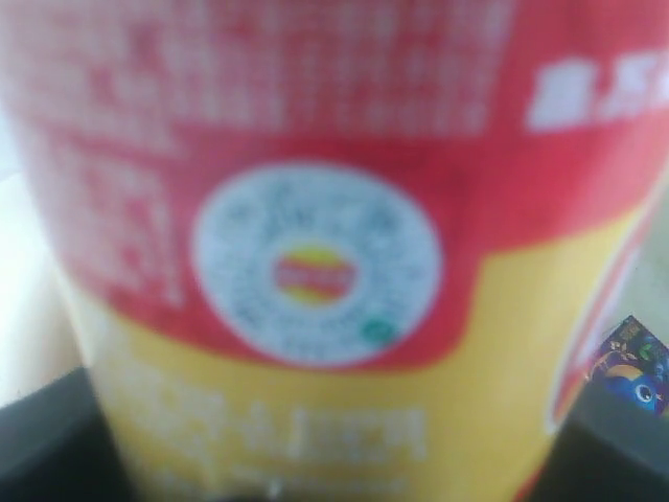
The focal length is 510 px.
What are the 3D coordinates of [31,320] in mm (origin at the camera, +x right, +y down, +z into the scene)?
(-112, 35, 194)

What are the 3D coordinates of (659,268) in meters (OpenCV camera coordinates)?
(0.203, 0.025, 0.323)

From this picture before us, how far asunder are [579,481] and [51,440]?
60 mm

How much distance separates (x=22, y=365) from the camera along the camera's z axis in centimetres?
18.9

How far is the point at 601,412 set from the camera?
0.07 metres

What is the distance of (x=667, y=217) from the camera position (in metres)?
0.31

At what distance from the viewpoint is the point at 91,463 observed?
0.186 feet

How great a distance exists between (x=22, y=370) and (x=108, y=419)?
0.15 m

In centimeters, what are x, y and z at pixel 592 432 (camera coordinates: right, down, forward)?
(3.3, 2.6, 6.6)

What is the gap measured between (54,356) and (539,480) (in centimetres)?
20.5

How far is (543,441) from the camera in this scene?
0.06m

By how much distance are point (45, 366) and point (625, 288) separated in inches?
12.43

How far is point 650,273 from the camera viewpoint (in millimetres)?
325

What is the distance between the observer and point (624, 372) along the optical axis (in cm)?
26.2

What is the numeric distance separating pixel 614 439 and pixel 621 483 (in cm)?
1.3

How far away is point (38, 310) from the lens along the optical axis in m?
0.20

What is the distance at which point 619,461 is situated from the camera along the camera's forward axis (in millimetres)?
57

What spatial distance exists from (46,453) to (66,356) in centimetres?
17.9
